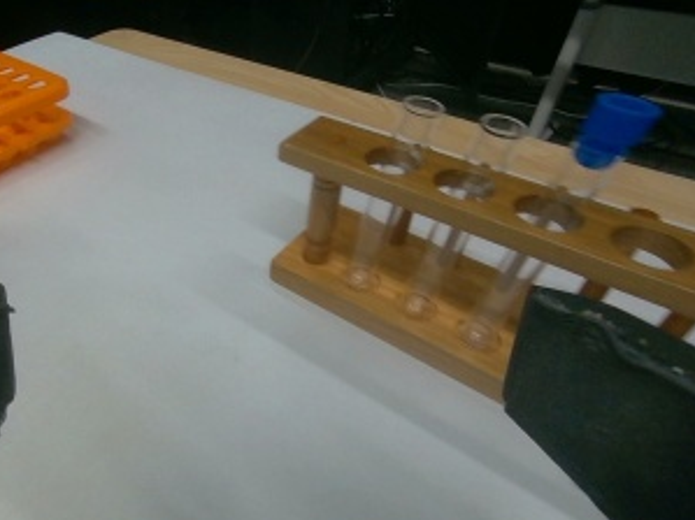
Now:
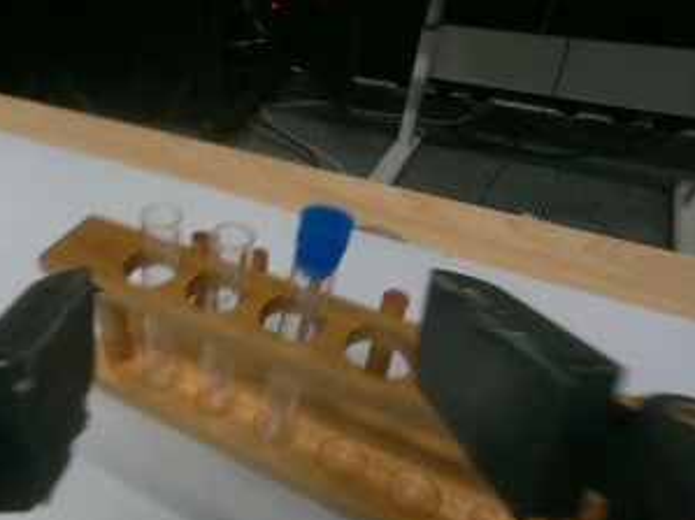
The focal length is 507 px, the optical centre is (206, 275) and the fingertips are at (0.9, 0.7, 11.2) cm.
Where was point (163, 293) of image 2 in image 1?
[411, 182]
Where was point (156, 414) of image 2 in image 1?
[349, 315]
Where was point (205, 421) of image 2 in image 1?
[405, 322]
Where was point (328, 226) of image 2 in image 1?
[631, 106]
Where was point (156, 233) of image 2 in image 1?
[411, 124]
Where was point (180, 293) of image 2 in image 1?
[427, 183]
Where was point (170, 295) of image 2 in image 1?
[419, 184]
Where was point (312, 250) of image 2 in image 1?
[605, 134]
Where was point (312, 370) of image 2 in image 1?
[575, 257]
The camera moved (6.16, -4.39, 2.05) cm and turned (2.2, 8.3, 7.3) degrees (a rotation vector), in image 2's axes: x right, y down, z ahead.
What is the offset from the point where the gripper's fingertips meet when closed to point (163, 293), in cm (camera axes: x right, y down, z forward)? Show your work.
Same point in image 1: (411, 182)
Lens distortion: small
Corrected for the turn = (411, 182) rotated by (-2.2, -8.3, -7.3) degrees = (317, 186)
Shift in x = 317 − 163 = 154 px
Pixels from centre = 317 − 206 = 111 px
Depth = (focal length × move right − pixels from centre × move ahead) ÷ shift = (507 × 6.16 − 111 × 2.05) ÷ 154 = (3123.12 − 227.55) ÷ 154 = 2895.57 ÷ 154 = 18.8 cm
Right of the camera = (x − centre x) × depth ÷ focal length = (163 − 206) × 18.8 ÷ 507 = -1.6 cm
Down from the camera = (y − centre y) × depth ÷ focal length = (293 − 275) × 18.8 ÷ 507 = 0.7 cm
Offset = (right, down, depth) − fingertips = (-1.6, 0.7, 18.8) − (0.9, 0.7, 11.2) = (-2.5, 0.0, 7.6) cm
Is that point where the fingertips would close? no
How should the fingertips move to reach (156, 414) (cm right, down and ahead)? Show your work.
Same point in image 1: (349, 315)
Lens distortion: small
Corrected for the turn = (349, 315) rotated by (-2.2, -8.3, -7.3) degrees = (278, 320)
Shift in x = 278 − 156 = 122 px
Pixels from centre = 278 − 206 = 72 px
Depth = (focal length × move right − pixels from centre × move ahead) ÷ shift = (507 × 6.16 − 72 × 2.05) ÷ 122 = (3123.12 − 147.6) ÷ 122 = 2975.52 ÷ 122 = 24.4 cm
Right of the camera = (x − centre x) × depth ÷ focal length = (156 − 206) × 24.4 ÷ 507 = -2.4 cm
Down from the camera = (y − centre y) × depth ÷ focal length = (414 − 275) × 24.4 ÷ 507 = 6.7 cm
Offset = (right, down, depth) − fingertips = (-2.4, 6.7, 24.4) − (0.9, 0.7, 11.2) = (-3.3, 6.0, 13.2) cm
Is that point where the fingertips would close? no
